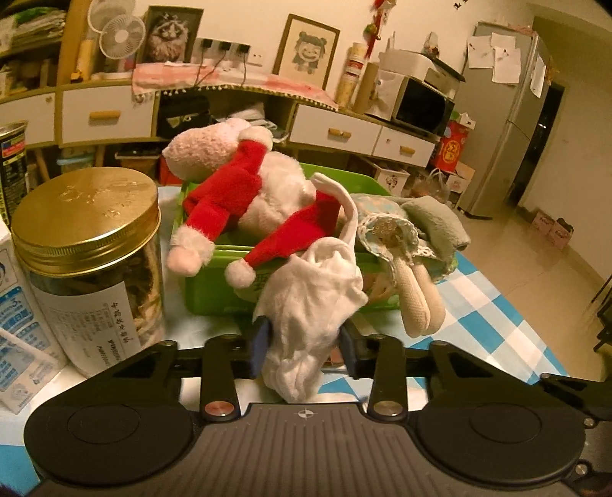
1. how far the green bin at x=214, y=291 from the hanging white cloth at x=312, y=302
~8.4cm
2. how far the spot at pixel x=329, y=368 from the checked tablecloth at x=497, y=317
~26.4cm
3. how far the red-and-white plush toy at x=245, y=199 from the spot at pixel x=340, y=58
~146.6cm
